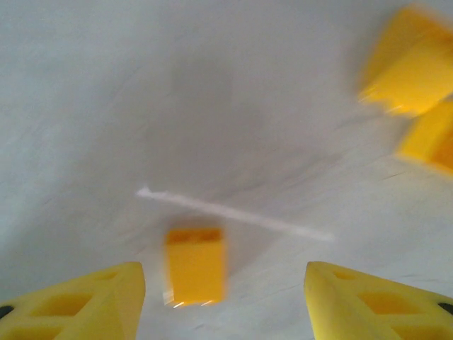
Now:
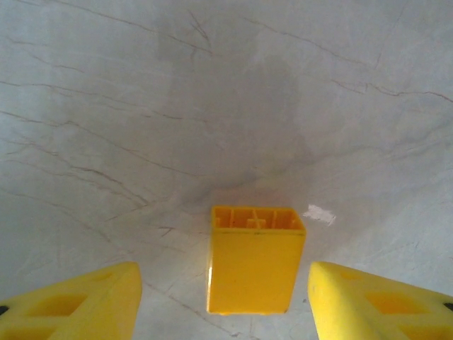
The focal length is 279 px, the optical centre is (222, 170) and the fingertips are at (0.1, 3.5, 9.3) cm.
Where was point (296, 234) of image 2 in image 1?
[222, 243]
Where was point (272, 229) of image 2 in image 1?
[205, 240]
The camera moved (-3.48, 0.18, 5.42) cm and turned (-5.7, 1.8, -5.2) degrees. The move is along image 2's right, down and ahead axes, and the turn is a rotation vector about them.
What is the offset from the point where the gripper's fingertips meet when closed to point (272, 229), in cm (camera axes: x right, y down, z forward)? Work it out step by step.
Same point in image 1: (205, 240)
Lens distortion: small
Without the rotation = (205, 240) rotated by (5.7, -1.8, 5.2) degrees = (192, 209)
Shift in x = 192 - 272 = -80 px
Pixels from centre = 192 - 222 = -30 px
Depth = (focal length * move right - pixels from centre * move ahead) / shift = (279 * (-3.48) - (-30) * 5.42) / (-80) = (-970.92 - (-162.6)) / (-80) = -808.32 / (-80) = 10.1 cm
Right of the camera = (x - centre x) * depth / focal length = (272 - 222) * 10.1 / 279 = 1.8 cm
Down from the camera = (y - centre y) * depth / focal length = (229 - 170) * 10.1 / 279 = 2.1 cm
Offset = (right, down, depth) - fingertips = (1.8, 2.1, 10.1) - (0.1, 3.5, 9.3) = (1.7, -1.4, 0.8) cm
Between the fingers? maybe
